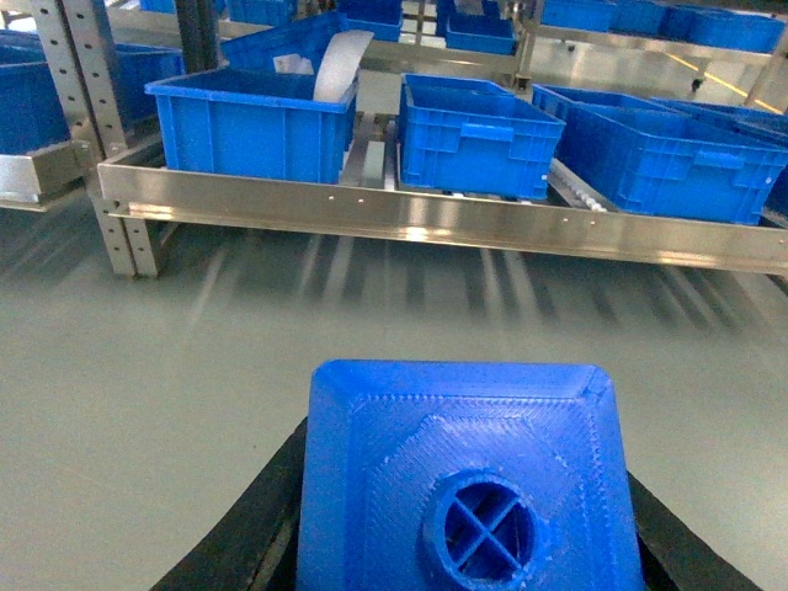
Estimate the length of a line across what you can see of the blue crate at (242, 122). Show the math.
Actual size: about 33.9 cm
Opposite edges: (159, 114), (346, 132)
Size in the image = sqrt((346 - 159)^2 + (132 - 114)^2) = 188 px
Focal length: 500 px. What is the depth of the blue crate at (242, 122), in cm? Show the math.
Depth = focal length * actual size / size in the image = 500 * 33.9 / 188 = 90.2 cm
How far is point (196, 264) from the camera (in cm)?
135.5
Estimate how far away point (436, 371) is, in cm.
6.9
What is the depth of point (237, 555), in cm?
6.7
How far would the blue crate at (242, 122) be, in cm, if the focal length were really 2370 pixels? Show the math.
Depth = focal length * actual size / size in the image = 2370 * 33.9 / 188 = 427.4 cm
